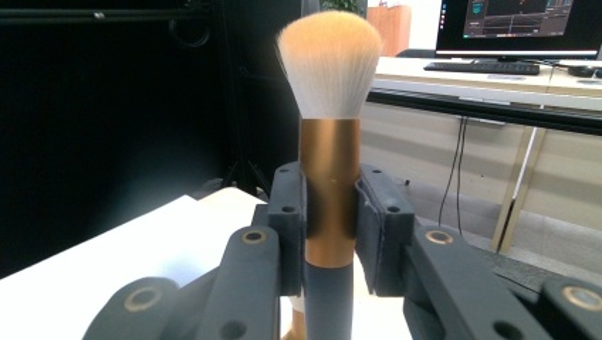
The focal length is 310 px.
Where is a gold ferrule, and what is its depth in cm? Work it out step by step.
Pixel: (328, 155)
Edge pixels: (329, 119), (329, 267)
Span in pixels = 267 - 119 = 148 px
Actual span ~ 4.4 cm
Distance from the camera = focal length * actual span / span in pixels = 310 * 4.4 / 148 = 9.2 cm
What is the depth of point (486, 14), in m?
1.350
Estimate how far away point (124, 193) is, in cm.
128.4
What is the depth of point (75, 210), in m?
1.167
